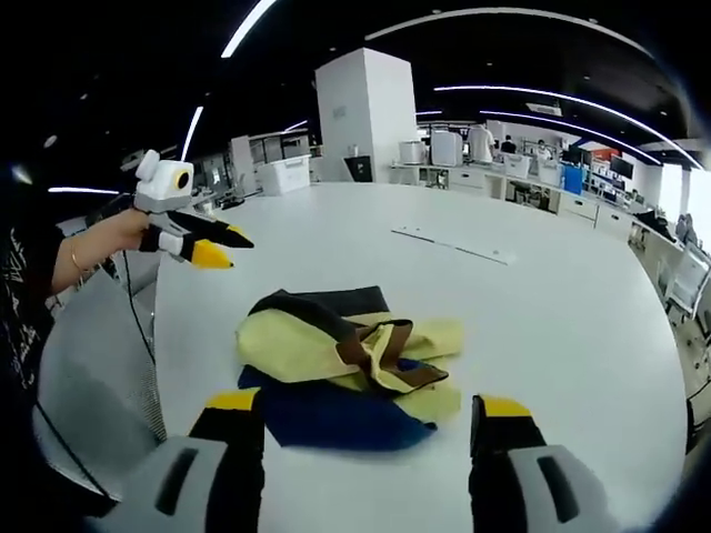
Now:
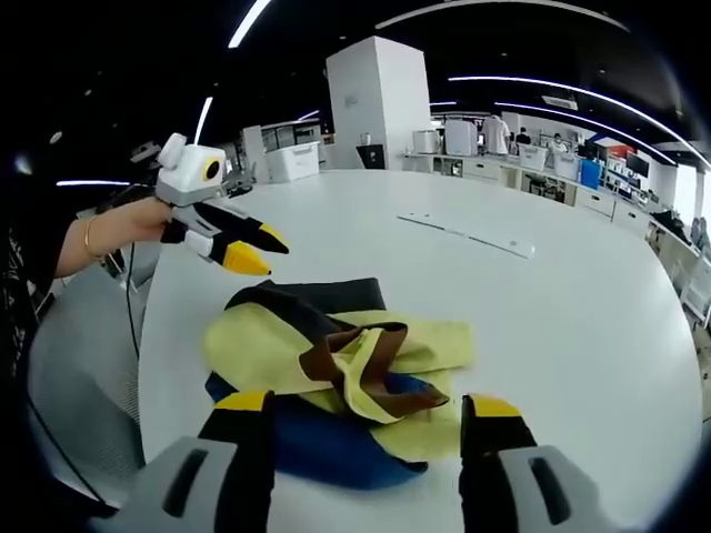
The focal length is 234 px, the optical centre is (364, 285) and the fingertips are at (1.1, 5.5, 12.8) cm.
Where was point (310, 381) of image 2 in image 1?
[344, 365]
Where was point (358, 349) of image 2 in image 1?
[377, 339]
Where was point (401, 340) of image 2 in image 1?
[408, 332]
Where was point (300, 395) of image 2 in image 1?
[328, 380]
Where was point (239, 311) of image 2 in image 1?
[265, 316]
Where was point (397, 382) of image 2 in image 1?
[407, 365]
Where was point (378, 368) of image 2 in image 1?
[392, 354]
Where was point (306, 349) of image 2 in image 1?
[334, 342]
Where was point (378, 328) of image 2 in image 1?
[390, 323]
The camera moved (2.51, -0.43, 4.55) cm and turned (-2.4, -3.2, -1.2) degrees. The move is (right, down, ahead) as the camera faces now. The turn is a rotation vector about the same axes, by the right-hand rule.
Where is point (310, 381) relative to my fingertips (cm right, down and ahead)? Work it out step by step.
Match in image 1: (344, 365)
Lens distortion: too large to triangulate
Estimated depth ≈ 14.1 cm
Right of the camera ≈ -3.5 cm
Down from the camera ≈ 6.3 cm
Offset = (right, down, depth) − fingertips = (-3.5, 6.3, 14.1) − (1.1, 5.5, 12.8) = (-4.6, 0.8, 1.3) cm
Between the fingers? maybe
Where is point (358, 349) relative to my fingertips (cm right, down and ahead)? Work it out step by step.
Match in image 1: (377, 339)
Lens distortion: small
Corrected for the turn = (377, 339) rotated by (2.4, 3.2, 1.2) degrees = (389, 329)
Parallax in x = 389 − 358 = 31 px
Pixels from centre = 389 − 364 = 25 px
Depth = (focal length × move right − pixels from centre × move ahead) ÷ parallax = (234 × 2.51 − 25 × 4.55) ÷ 31 = (587.34 − 113.75) ÷ 31 = 473.59 ÷ 31 = 15.3 cm
Right of the camera = (x − centre x) × depth ÷ focal length = (358 − 364) × 15.3 ÷ 234 = -0.4 cm
Down from the camera = (y − centre y) × depth ÷ focal length = (349 − 285) × 15.3 ÷ 234 = 4.2 cm
Offset = (right, down, depth) − fingertips = (-0.4, 4.2, 15.3) − (1.1, 5.5, 12.8) = (-1.5, -1.3, 2.5) cm
Between the fingers? no
